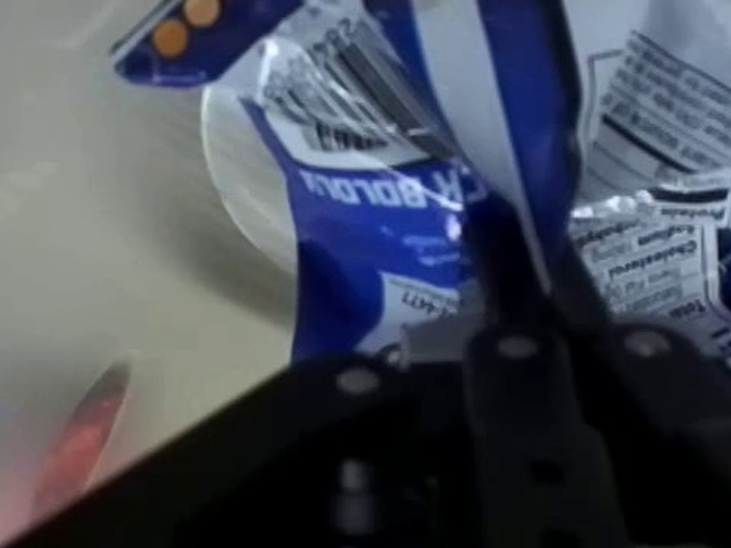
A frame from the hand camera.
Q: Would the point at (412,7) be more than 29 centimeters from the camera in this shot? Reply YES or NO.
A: NO
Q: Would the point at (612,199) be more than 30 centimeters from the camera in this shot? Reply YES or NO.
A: NO
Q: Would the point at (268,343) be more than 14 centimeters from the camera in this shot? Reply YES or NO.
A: YES
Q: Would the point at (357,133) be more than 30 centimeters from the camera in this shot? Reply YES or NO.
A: NO
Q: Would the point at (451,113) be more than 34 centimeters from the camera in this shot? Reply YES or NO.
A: NO
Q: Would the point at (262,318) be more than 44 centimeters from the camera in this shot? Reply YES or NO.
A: NO
